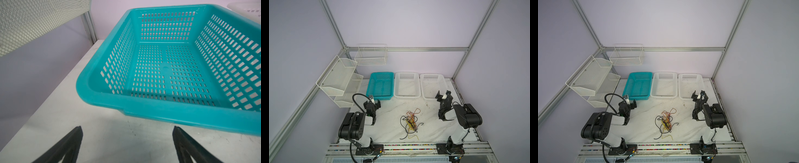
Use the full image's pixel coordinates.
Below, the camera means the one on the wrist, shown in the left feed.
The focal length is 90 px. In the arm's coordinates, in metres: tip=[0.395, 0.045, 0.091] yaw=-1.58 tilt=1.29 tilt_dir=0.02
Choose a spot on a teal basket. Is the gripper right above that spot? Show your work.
Teal basket: at (169, 112)
Spot straight below the gripper: (131, 151)
Offset right in the picture ≈ 0.037 m
Offset up in the picture ≈ 0.002 m
Picture right, in the arm's axes = (cos(yaw), sin(yaw)) = (cos(-1.58), sin(-1.58)) = (-0.009, -1.000)
Picture up, in the arm's axes = (-sin(yaw), cos(yaw)) = (1.000, -0.009)
Move = offset right · picture right + offset up · picture up = 0.037 · (-0.009, -1.000) + 0.002 · (1.000, -0.009) = (0.002, -0.037) m
Goal = tip + move = (0.395, 0.045) + (0.002, -0.037) = (0.397, 0.008) m
Length of the move = √(0.002² + (-0.037)²) = 0.037 m
Lined up (within 0.02 m)? 0.037 ≥ 0.02, so no
